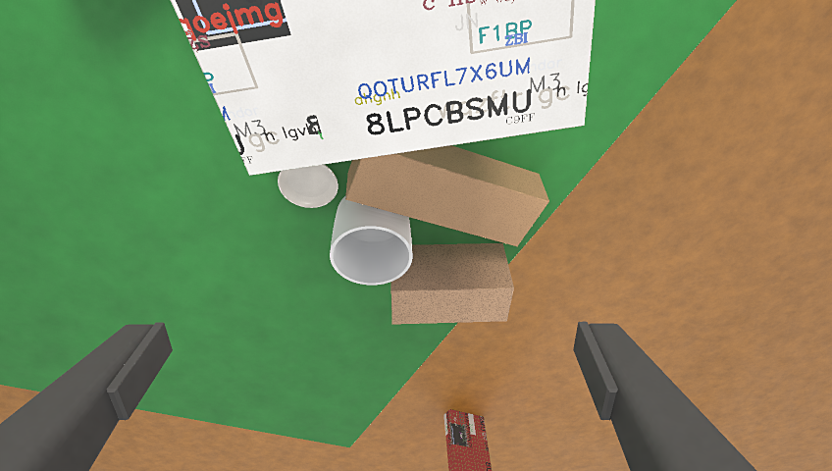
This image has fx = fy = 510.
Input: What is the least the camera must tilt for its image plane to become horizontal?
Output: roughly 42 deg
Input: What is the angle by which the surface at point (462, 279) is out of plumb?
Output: roughly 0 deg
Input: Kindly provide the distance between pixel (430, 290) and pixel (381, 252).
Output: roughly 3 in
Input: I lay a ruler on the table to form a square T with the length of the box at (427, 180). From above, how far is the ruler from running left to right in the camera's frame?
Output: roughly 66 deg
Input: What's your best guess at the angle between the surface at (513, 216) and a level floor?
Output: roughly 0 deg
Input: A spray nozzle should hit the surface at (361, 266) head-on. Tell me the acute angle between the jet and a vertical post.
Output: roughly 89 deg
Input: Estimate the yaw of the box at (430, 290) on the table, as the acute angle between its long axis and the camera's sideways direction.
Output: roughly 1 deg
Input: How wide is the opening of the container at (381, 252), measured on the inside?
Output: roughly 3 in
